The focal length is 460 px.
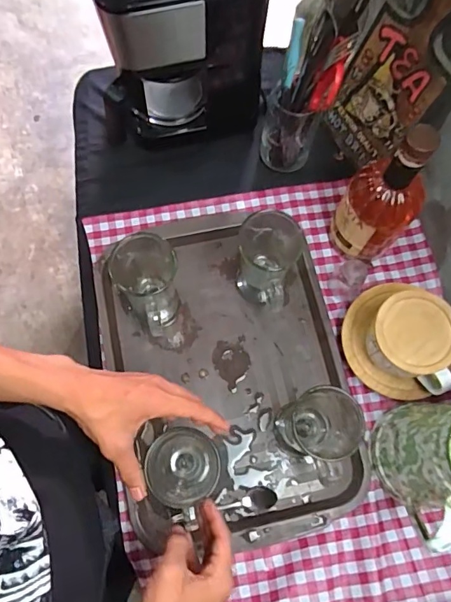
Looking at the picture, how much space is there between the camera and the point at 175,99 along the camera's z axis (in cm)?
72.6

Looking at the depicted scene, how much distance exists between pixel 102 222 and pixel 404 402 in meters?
0.48

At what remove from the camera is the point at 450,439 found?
0.43 m

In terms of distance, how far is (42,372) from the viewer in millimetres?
397

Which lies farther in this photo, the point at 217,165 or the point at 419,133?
the point at 217,165

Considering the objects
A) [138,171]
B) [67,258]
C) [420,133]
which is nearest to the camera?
[420,133]

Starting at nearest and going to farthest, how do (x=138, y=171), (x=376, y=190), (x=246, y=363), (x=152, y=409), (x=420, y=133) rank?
(x=152, y=409) < (x=420, y=133) < (x=376, y=190) < (x=246, y=363) < (x=138, y=171)

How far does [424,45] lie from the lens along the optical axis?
0.55 meters

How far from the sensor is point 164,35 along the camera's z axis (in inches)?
20.81

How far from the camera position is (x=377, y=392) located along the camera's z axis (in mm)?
602

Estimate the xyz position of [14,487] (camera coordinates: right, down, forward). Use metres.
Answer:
(-0.160, 0.140, 0.349)

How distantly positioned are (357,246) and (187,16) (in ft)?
1.11

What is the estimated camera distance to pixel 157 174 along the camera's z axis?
710mm

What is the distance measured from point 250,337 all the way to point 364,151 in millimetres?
324

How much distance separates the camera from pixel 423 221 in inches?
26.36

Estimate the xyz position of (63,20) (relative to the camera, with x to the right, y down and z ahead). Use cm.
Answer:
(-54.7, -94.7, 160.3)

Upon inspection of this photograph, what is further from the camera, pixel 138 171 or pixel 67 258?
pixel 67 258

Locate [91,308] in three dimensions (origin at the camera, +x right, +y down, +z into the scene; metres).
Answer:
(-0.187, 0.010, 0.650)

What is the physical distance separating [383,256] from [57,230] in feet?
3.34

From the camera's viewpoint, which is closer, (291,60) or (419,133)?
(419,133)

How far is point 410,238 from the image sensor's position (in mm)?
679

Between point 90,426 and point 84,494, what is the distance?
75 mm

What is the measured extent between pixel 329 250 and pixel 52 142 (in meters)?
1.11
